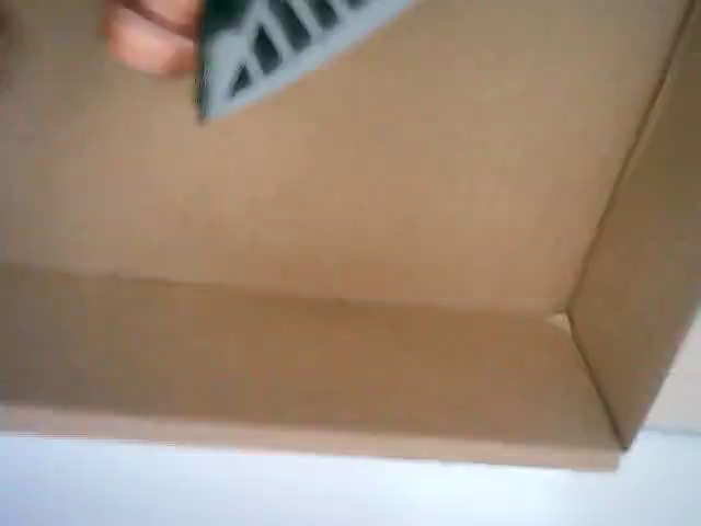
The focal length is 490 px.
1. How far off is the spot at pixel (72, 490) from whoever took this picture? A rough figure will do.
About 18 cm from the camera.
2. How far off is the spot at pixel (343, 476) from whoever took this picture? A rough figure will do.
About 18 cm from the camera.
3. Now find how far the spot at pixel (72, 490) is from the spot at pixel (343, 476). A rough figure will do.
Roughly 10 cm in a straight line.
